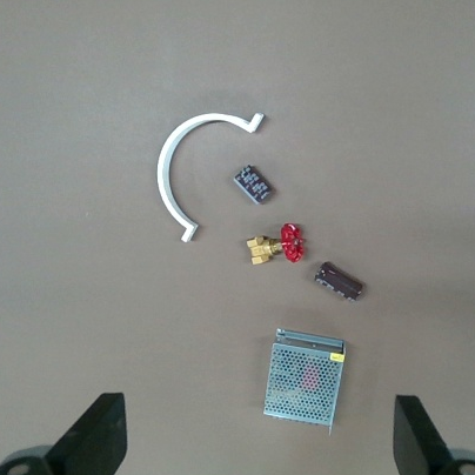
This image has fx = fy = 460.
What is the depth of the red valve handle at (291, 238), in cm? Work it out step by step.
Physical size ≈ 5.1 cm
Edges: (288, 223), (296, 261)
Size in the image = √((296 − 288)² + (261 − 223)²) = 39 px
Depth = focal length × physical size / size in the image = 460 × 5.1 / 39 = 60.2 cm
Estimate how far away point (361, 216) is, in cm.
61.9
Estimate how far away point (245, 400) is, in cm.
68.4
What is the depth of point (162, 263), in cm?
65.9
